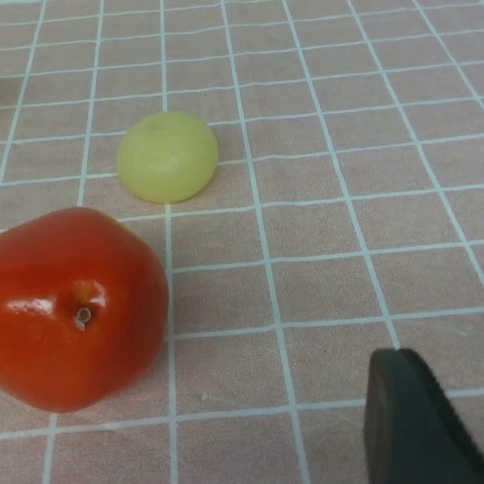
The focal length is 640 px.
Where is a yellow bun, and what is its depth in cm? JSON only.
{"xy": [166, 156], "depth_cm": 32.0}
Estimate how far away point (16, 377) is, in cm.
22.2
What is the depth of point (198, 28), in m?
0.475
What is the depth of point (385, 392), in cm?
9.8
